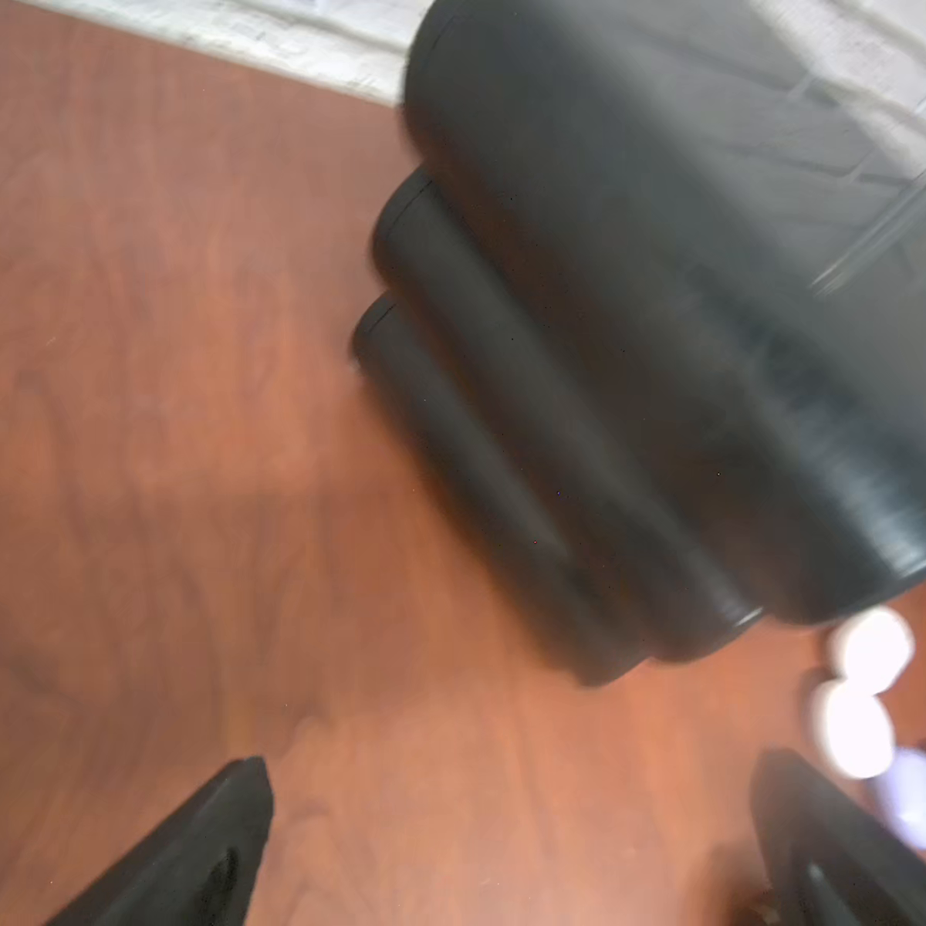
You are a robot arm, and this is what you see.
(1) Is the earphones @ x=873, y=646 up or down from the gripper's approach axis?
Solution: Move down.
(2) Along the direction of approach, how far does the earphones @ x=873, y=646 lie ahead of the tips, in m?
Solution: 0.184 meters or so.
